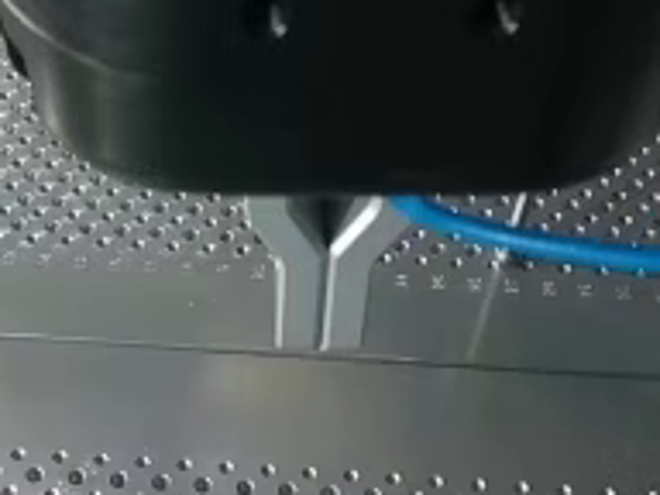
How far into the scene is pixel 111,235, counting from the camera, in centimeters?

around 58.6 centimeters

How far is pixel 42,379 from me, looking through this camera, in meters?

around 0.516 meters

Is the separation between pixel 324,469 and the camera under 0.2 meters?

nope

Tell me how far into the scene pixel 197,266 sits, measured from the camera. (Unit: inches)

around 22.7 inches

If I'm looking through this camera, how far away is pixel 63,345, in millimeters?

around 532 millimeters

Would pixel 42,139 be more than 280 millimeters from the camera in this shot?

yep

